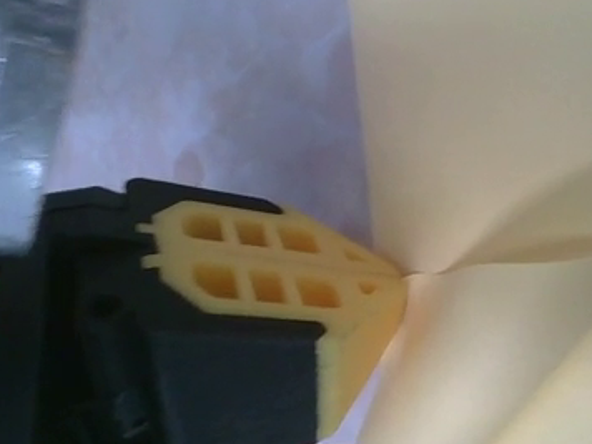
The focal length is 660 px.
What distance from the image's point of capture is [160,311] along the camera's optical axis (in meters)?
0.120

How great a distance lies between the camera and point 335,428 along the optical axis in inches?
5.48

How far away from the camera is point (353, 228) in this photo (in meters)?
0.178

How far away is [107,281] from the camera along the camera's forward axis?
125mm

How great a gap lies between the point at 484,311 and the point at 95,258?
0.085 metres

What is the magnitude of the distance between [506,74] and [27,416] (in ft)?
0.356

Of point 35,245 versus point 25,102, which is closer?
point 25,102

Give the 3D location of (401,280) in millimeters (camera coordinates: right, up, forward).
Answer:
(26, -14, 160)

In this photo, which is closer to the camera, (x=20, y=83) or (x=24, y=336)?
(x=20, y=83)

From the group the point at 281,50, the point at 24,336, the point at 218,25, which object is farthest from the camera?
the point at 218,25

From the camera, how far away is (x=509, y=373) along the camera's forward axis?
14.2cm

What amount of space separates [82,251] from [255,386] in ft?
0.144

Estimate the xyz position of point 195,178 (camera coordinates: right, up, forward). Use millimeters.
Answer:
(-37, 16, 247)

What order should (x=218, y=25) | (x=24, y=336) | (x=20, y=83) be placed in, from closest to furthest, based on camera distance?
(x=20, y=83), (x=24, y=336), (x=218, y=25)

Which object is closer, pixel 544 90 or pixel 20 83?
pixel 20 83

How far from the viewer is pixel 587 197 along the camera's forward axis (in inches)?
4.80

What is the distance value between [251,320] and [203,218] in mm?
33

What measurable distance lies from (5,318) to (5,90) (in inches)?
2.06

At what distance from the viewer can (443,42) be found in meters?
0.145

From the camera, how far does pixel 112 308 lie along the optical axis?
12.4 cm

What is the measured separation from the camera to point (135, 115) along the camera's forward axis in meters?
0.281

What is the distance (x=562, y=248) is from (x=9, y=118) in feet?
0.332

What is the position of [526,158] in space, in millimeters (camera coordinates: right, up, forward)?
(47, 13, 132)
